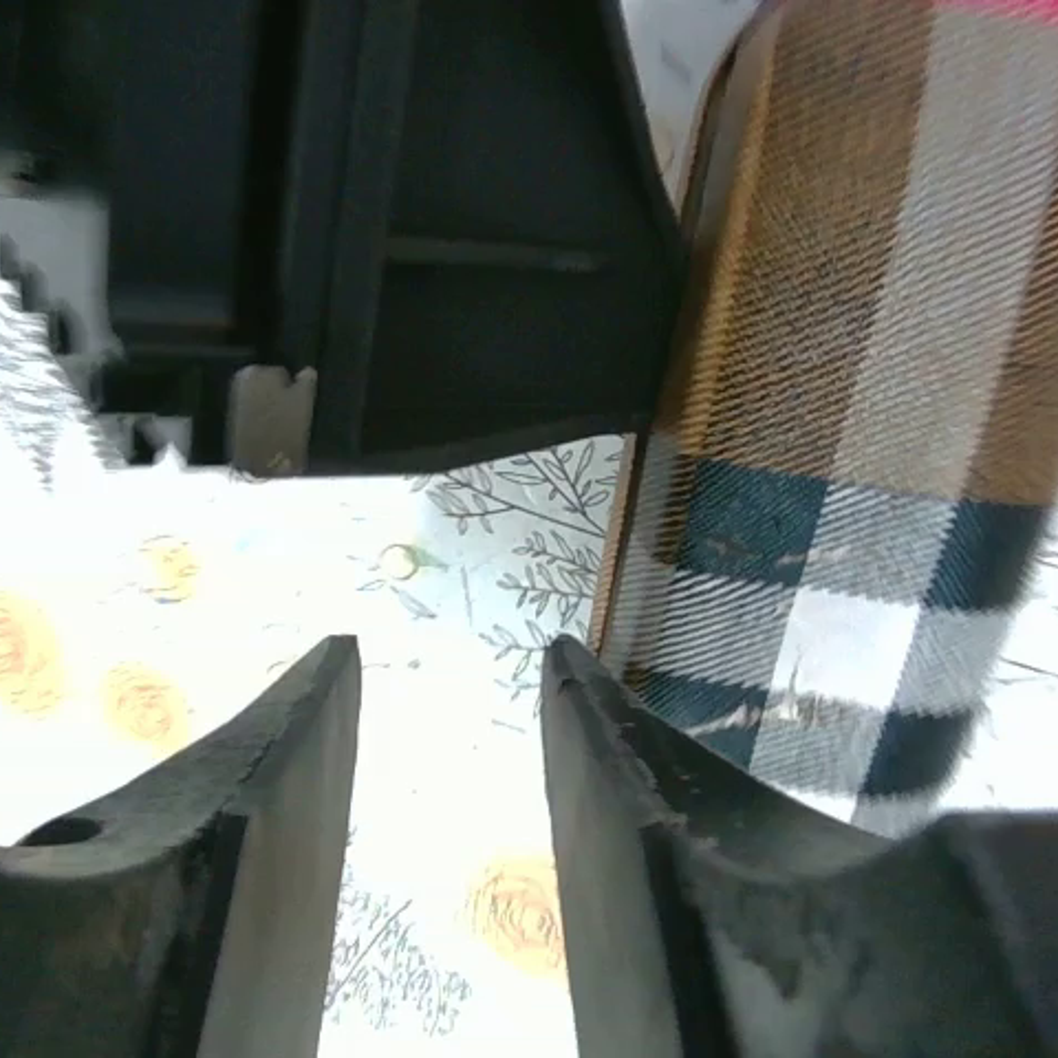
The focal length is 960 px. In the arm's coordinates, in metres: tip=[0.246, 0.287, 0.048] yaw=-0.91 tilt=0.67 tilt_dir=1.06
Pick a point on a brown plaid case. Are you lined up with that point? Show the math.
Brown plaid case: pixel (933, 133)
Going straight down, the gripper lands at: (522, 567)
Gap right in the image ≈ 0.063 m
Gap up in the image ≈ 0.074 m
Image right, in the arm's axes = (cos(yaw), sin(yaw)) = (cos(-0.91), sin(-0.91)) = (0.614, -0.790)
Image up, in the arm's axes = (-sin(yaw), cos(yaw)) = (0.790, 0.614)
Move = gap right × image right + gap up × image up = 0.063 × (0.614, -0.790) + 0.074 × (0.790, 0.614) = (0.097, -0.004) m
New position = tip + move = (0.246, 0.287) + (0.097, -0.004) = (0.343, 0.283) m
Length of the move = √(0.097² + (-0.004)²) = 0.097 m
Lined up (within 0.02 m)? 0.097 ≥ 0.02, so no
